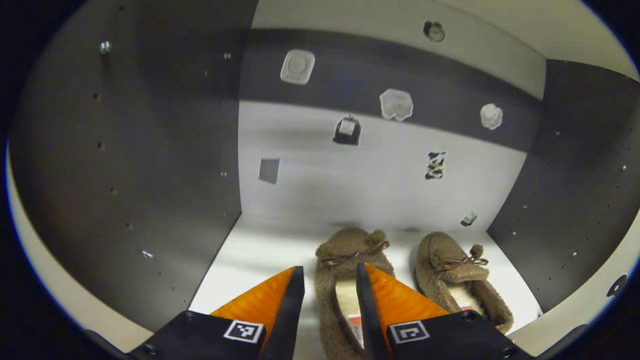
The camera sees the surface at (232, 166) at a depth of 296mm.
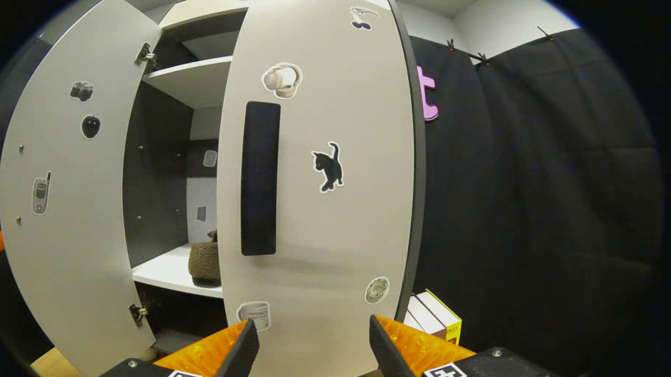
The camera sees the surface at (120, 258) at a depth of 275mm.
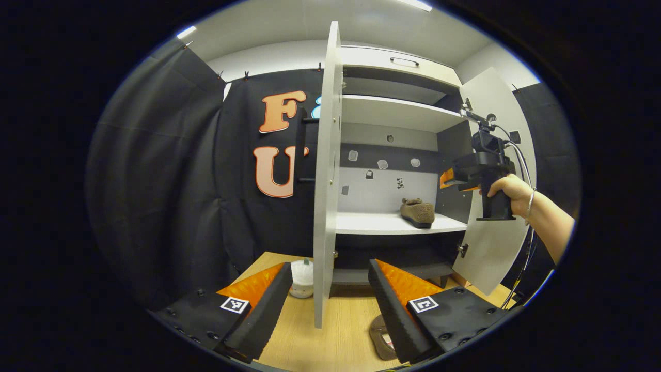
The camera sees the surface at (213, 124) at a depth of 791mm.
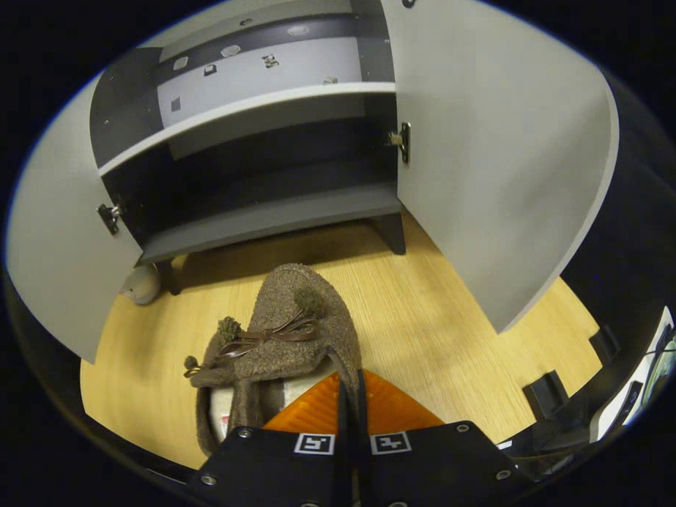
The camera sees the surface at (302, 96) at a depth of 217mm.
